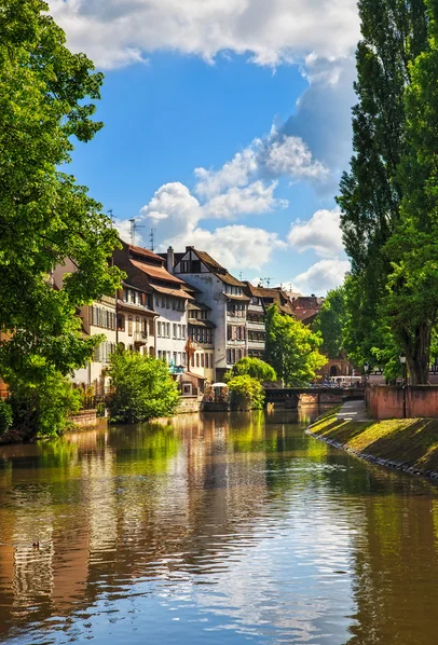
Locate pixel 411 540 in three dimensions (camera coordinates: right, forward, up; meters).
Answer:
(3.89, 21.81, -4.41)

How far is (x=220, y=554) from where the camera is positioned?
2077cm

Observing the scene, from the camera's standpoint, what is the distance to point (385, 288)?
55500 millimetres

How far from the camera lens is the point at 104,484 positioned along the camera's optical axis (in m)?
34.8

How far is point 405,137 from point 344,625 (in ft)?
135

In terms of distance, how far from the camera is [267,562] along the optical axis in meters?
19.8

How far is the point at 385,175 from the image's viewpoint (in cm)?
5678

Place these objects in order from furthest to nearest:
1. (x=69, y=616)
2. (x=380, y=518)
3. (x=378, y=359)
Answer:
(x=378, y=359)
(x=380, y=518)
(x=69, y=616)

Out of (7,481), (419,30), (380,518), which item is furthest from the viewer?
(419,30)

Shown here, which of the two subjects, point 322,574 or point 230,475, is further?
point 230,475

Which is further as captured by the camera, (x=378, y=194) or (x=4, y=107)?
(x=378, y=194)

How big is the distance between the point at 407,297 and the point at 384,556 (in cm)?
2072

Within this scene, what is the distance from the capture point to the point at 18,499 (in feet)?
101

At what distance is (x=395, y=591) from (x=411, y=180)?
28.0 metres

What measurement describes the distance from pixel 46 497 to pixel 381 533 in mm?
11807

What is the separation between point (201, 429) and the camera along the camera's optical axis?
74750 mm

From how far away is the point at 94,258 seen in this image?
30094mm

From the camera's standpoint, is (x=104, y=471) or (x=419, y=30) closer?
(x=104, y=471)

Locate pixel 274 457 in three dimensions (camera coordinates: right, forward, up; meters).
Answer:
(2.36, 45.94, -5.75)

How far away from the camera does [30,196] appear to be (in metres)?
25.2

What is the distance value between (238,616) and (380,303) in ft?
135

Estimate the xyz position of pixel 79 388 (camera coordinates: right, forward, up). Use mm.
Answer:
(-8950, 69250, -4251)

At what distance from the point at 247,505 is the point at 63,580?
1057 cm
